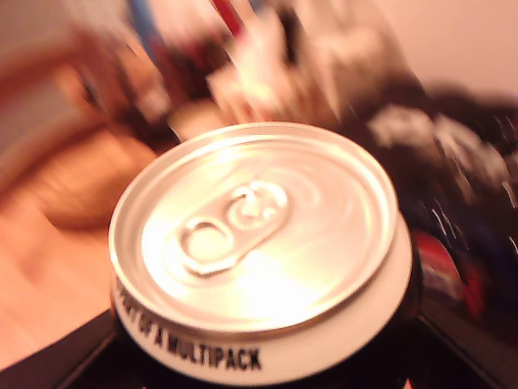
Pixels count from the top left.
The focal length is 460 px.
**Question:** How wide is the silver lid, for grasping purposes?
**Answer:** To grasp the silver lid, the gripper must open about 5.0 cm.

